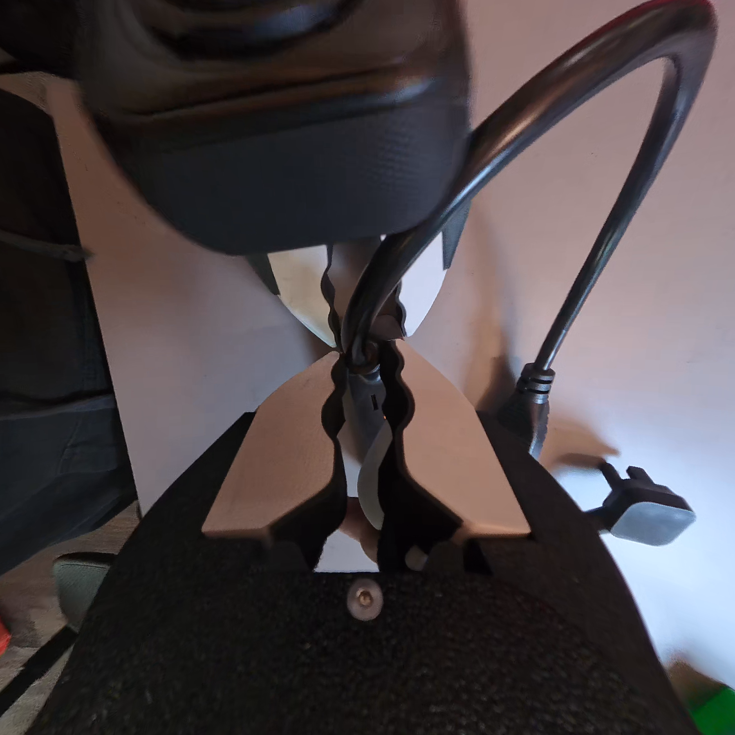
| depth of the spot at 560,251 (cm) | 18.9 |
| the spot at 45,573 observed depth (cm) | 118.8 |
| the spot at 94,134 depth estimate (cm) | 20.3 |
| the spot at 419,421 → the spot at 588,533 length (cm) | 4.3 |
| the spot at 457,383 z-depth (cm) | 20.9 |
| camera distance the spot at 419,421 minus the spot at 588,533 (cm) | 2.7 |
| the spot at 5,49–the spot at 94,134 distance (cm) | 6.2 |
